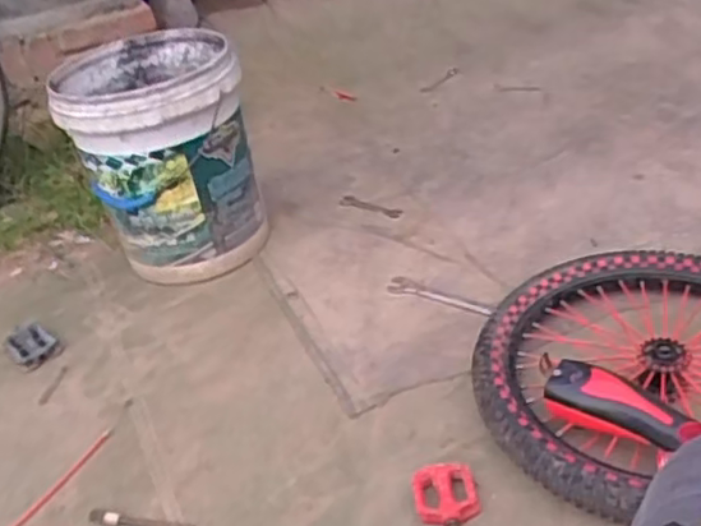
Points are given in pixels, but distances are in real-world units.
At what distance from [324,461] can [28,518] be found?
381 mm

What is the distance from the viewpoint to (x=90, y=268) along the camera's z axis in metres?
1.59

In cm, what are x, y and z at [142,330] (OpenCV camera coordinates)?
(-35.1, 11.4, 139.1)

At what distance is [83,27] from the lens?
6.574 feet

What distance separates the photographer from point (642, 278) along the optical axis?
1.17 metres

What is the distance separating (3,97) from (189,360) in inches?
36.55

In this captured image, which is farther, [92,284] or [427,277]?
[92,284]

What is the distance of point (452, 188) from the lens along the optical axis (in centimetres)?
160.3

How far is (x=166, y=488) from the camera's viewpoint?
3.493 feet

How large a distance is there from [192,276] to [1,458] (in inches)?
17.75

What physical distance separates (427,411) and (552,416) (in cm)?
19.4

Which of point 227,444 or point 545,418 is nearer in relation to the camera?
point 545,418

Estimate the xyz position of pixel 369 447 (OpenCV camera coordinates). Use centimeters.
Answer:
(2.7, 25.3, 109.5)

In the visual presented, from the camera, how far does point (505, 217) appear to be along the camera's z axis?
149.7 centimetres

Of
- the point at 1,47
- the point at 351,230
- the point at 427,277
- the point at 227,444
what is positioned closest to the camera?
the point at 227,444

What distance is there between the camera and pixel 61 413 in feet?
3.97

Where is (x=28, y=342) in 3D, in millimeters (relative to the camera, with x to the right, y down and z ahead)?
(-523, 130, 1353)

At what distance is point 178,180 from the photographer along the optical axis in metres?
1.35

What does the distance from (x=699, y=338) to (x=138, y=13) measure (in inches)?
62.69

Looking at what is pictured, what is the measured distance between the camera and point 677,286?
1.15 m

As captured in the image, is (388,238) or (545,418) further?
(388,238)

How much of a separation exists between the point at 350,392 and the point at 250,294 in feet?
1.10

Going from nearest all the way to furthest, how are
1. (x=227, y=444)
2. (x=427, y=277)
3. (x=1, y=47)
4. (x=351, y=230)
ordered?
(x=227, y=444)
(x=427, y=277)
(x=351, y=230)
(x=1, y=47)
